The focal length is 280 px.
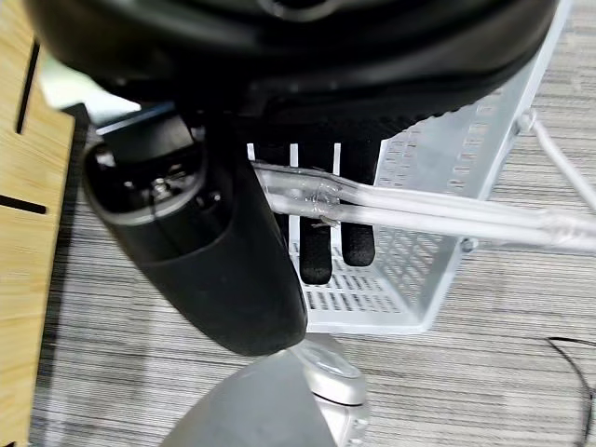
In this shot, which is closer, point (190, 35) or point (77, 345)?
point (190, 35)

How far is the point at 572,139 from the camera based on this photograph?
1.985ft

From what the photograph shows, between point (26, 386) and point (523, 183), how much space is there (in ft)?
3.516

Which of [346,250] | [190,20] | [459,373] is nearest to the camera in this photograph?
[190,20]

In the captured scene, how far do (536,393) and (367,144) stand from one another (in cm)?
71.9

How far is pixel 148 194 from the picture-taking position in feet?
0.163

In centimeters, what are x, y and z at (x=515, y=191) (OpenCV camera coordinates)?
(47.4, -9.0, 60.5)

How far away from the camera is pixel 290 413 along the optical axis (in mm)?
163

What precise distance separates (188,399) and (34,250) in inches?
16.65

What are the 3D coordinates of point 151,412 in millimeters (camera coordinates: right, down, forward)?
(-311, 385, 601)

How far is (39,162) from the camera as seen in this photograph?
1.724ft

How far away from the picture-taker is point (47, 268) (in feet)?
1.810

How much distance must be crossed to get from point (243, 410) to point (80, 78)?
0.517 ft

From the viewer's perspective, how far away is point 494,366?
0.560 metres

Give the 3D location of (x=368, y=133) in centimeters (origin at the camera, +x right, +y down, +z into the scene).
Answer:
(2.0, -2.8, 7.9)

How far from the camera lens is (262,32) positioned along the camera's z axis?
42 millimetres

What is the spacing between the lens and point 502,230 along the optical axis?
86 mm

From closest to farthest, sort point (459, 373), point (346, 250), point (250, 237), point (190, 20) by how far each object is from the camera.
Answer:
point (190, 20), point (250, 237), point (346, 250), point (459, 373)

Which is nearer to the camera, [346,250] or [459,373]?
[346,250]

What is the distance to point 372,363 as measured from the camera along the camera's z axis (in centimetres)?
58.1

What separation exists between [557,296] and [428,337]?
27.3 cm

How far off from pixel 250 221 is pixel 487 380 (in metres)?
0.699
